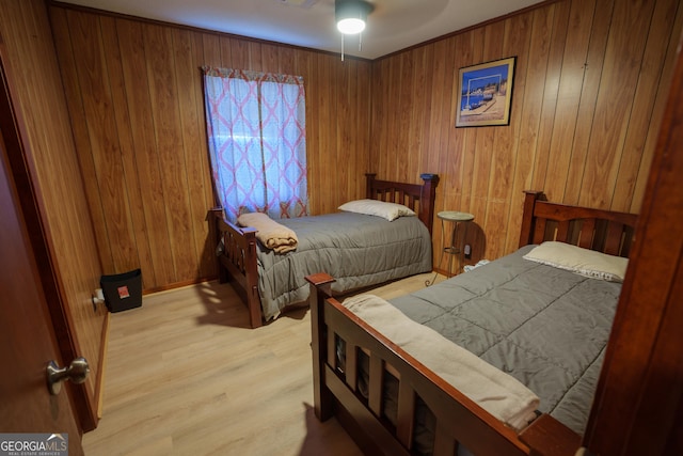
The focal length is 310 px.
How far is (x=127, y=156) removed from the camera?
279 centimetres

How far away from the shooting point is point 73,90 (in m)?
2.51

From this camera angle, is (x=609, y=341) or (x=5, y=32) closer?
(x=609, y=341)

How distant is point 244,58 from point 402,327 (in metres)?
3.07

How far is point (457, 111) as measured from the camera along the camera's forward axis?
3070 millimetres

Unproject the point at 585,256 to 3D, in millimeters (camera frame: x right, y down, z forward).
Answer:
(1610, 190, 2053)

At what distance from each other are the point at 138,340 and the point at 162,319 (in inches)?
11.0

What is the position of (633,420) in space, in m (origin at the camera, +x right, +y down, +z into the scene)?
(0.33, 0.22, 0.35)

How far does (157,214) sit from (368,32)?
267 centimetres

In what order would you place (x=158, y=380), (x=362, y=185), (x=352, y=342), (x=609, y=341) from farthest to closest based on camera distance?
1. (x=362, y=185)
2. (x=158, y=380)
3. (x=352, y=342)
4. (x=609, y=341)

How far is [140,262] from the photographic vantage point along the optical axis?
2.99 m

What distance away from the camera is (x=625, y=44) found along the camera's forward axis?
6.63 feet

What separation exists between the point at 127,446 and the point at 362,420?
117 centimetres

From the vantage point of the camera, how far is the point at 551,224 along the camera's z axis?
2547 millimetres

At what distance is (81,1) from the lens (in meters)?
2.36

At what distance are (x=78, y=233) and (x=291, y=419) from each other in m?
1.85

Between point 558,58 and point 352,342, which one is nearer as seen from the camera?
point 352,342

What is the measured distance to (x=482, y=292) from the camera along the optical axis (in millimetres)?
1754

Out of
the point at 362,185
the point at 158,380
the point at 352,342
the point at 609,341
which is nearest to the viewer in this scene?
the point at 609,341

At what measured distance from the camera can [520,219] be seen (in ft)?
8.97

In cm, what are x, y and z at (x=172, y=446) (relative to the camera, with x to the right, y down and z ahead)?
(-83, 107, 152)

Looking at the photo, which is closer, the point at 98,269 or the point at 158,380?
the point at 158,380

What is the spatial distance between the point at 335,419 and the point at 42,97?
95.5 inches
